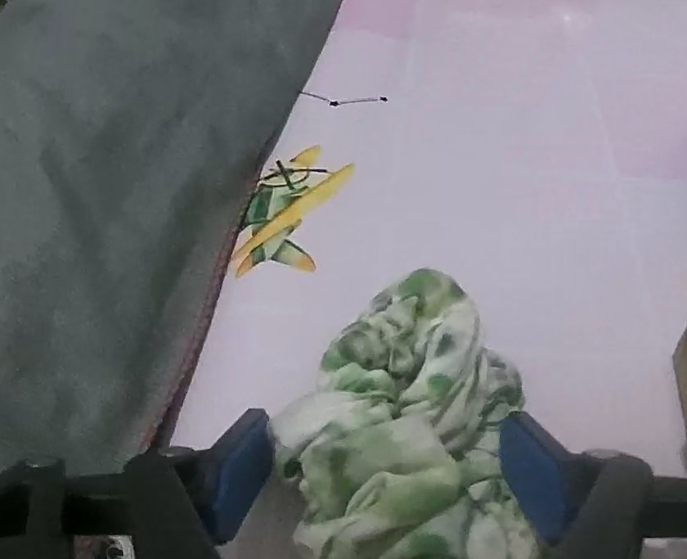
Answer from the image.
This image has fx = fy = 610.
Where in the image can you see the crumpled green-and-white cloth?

(413, 445)

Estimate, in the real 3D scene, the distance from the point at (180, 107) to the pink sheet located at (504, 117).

The distance is about 153 mm.

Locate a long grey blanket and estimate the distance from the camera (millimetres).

(52, 182), 187 mm

